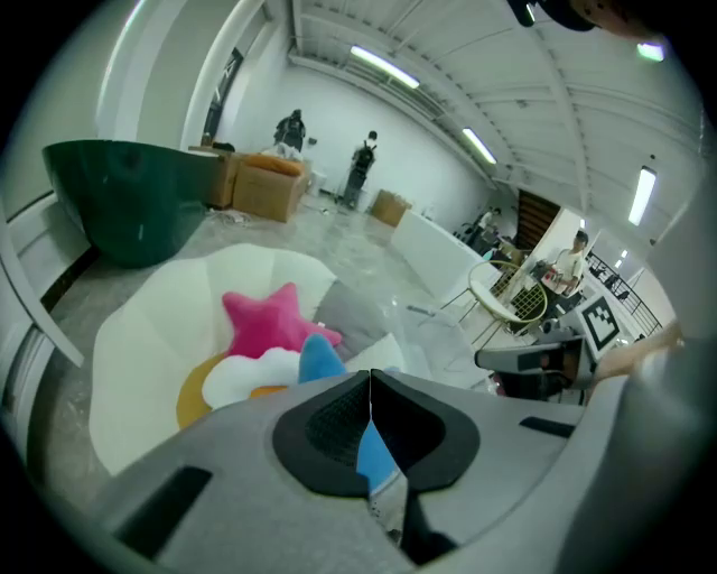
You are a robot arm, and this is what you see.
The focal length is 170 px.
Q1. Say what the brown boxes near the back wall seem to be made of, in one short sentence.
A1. They seem to be made of cardboard.

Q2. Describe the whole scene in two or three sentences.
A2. A fisheye view shows a gripper with black jaws in front of colourful plush items, including a pink star, resting on a large cream-coloured soft surface. Behind them is a bright white room with a dark green tub-like object, brown boxes, a wire-style chair and a few people. Long strip lights hang from the white ceiling.

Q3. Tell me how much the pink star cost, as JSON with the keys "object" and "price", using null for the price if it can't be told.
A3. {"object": "pink star", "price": null}

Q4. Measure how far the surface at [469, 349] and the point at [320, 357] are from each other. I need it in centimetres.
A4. ~76.7cm

